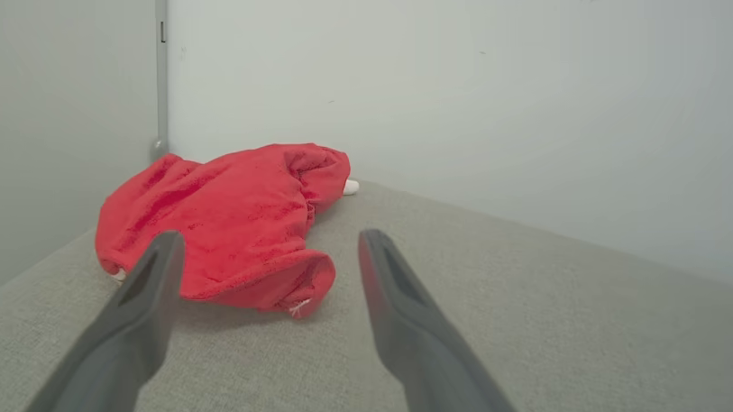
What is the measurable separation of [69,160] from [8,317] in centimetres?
42.8

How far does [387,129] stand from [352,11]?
0.623ft

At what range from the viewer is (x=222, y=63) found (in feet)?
2.512

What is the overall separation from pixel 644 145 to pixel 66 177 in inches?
32.93

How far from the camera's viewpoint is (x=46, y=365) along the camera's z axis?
23.6 centimetres

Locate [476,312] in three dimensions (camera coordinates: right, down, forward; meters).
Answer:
(0.081, 0.080, 0.351)

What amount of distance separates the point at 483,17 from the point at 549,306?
1.438ft

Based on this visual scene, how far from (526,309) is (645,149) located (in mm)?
425

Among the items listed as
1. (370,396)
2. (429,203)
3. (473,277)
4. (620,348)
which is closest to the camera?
(370,396)

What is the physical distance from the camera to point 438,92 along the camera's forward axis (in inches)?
27.66

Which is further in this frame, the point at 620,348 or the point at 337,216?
the point at 337,216

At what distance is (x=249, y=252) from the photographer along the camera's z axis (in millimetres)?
298

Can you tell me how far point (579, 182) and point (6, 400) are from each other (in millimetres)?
721

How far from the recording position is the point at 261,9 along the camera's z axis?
0.714 metres

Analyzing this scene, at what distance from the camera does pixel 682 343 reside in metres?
0.370

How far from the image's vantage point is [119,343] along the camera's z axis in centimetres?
6.8

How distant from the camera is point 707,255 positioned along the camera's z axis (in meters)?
0.700

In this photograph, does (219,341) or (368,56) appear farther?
(368,56)

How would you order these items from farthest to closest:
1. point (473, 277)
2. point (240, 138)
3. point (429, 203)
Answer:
1. point (240, 138)
2. point (429, 203)
3. point (473, 277)

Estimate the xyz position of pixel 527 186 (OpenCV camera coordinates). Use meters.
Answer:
(0.241, -0.030, 0.723)

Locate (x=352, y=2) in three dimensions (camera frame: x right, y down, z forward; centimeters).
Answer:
(-2.3, -31.0, 68.1)

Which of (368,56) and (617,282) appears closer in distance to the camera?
(617,282)

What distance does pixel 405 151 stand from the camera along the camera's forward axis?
74.9cm
